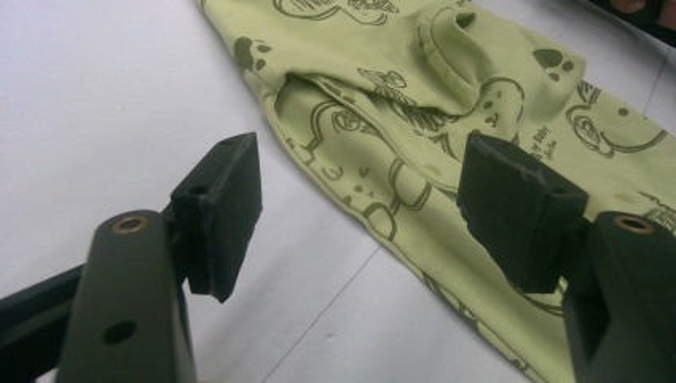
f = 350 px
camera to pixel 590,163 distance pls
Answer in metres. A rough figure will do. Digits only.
0.23
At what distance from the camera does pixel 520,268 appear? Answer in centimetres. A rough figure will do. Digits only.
9
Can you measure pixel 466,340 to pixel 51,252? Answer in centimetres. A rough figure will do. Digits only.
17
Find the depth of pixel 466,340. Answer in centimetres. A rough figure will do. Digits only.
15
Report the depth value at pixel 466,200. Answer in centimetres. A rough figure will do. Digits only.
11
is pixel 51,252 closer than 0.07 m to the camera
no
